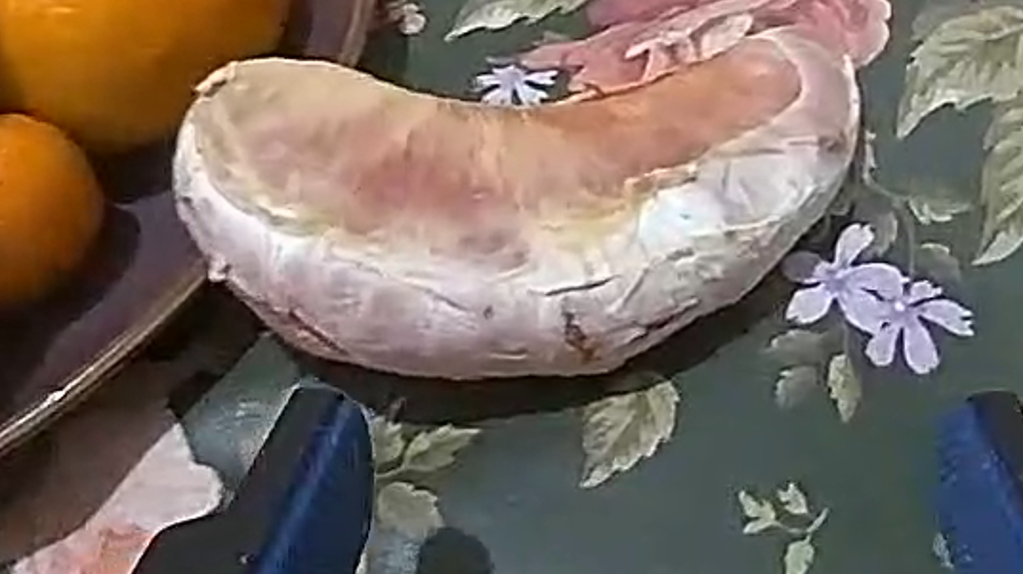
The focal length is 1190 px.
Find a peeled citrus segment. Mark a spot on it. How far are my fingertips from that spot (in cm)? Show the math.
Where the fingertips would meet: pixel (657, 457), depth ~ 12.9 cm
Peeled citrus segment: pixel (399, 231), depth ~ 14.8 cm
Forward = object depth - fingertip depth = 14.8 - 12.9 = 1.9 cm
Right of the fingertips ~ -3.3 cm
Down from the fingertips ~ -2.4 cm
Distance = sqrt(forward**2 + right**2 + down**2) = sqrt(1.9**2 + (-3.3)**2 + (-2.4)**2) = 4.5 cm
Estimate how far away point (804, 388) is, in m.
0.158
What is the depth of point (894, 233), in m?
0.173
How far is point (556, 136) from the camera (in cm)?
16.5
